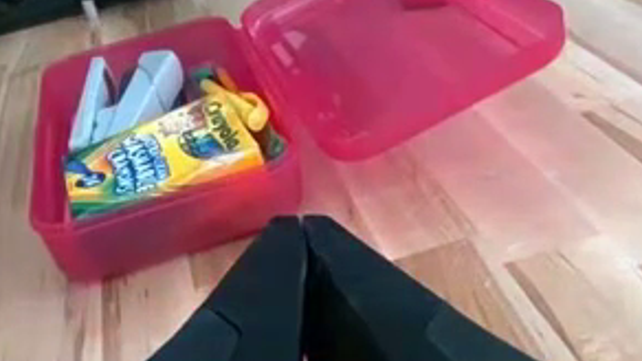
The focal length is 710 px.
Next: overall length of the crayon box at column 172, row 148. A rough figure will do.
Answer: 9 cm
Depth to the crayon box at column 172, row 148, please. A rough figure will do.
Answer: 35 cm
